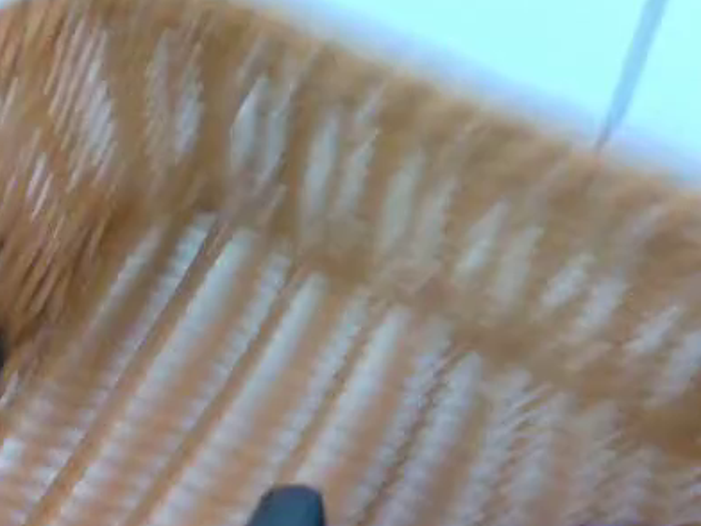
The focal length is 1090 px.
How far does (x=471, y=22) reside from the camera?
1.844 feet

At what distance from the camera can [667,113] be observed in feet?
1.731

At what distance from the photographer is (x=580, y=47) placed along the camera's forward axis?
20.90 inches

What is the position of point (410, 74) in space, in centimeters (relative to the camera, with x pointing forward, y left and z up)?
(37.6, -2.1, 6.5)

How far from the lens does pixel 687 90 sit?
1.677 feet

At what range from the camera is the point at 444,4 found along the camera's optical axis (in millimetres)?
565

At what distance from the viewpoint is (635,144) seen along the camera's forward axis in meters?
0.553

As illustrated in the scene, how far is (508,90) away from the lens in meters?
0.580

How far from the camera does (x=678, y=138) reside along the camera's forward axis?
53.5 cm

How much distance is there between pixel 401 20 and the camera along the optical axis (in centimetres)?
59.2
